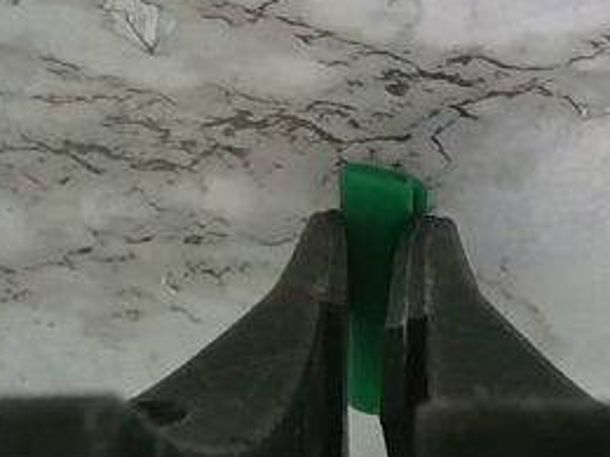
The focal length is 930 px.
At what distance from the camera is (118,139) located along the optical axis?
0.521ft

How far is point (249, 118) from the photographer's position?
15.4cm

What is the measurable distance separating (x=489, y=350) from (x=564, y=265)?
73 mm

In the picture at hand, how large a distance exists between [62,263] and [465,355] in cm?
10.0

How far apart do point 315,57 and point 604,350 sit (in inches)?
2.88

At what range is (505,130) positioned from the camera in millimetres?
149

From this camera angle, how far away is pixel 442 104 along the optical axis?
149 millimetres

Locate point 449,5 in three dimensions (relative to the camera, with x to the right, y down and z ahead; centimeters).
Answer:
(2.3, -3.5, 14.2)

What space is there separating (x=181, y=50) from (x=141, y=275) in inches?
1.64

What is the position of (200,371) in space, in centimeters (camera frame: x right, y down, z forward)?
(-0.9, 1.3, 8.9)

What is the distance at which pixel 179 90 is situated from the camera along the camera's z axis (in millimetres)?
154

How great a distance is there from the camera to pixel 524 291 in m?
0.16

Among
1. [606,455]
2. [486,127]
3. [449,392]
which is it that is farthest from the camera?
[486,127]

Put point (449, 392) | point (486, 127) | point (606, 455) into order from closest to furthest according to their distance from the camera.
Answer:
1. point (606, 455)
2. point (449, 392)
3. point (486, 127)

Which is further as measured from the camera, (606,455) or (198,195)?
(198,195)

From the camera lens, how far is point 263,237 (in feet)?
0.53

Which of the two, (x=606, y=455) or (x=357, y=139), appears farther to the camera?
(x=357, y=139)

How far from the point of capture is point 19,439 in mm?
37

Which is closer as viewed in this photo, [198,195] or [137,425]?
[137,425]

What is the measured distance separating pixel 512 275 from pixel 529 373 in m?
0.08

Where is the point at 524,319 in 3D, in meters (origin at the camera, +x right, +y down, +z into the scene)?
(0.039, 0.016, 0.163)

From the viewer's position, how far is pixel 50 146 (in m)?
0.16

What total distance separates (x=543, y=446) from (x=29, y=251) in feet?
0.48
